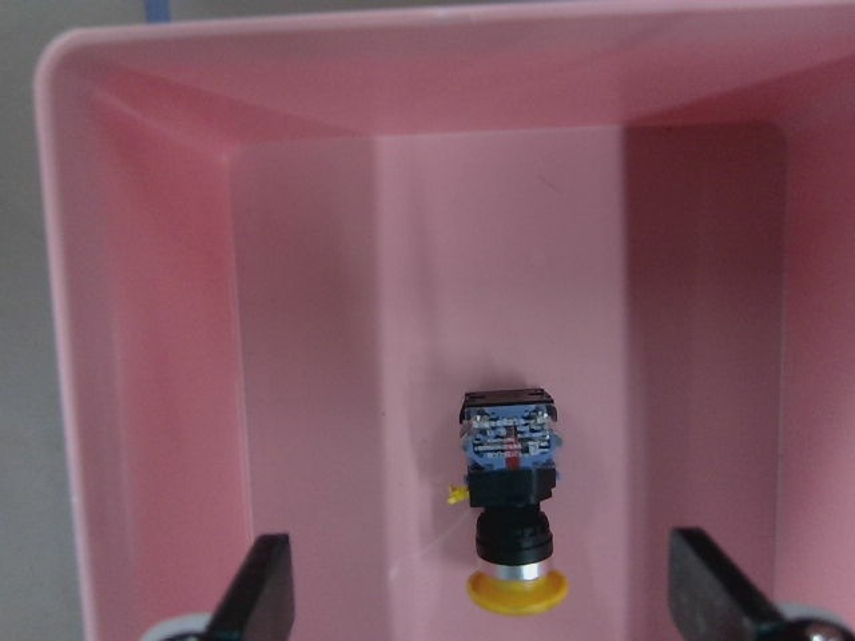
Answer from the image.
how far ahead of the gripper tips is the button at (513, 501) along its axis 5.4 cm
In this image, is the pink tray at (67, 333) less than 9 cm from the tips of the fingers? no
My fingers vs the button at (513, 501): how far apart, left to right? right: 1.6 cm
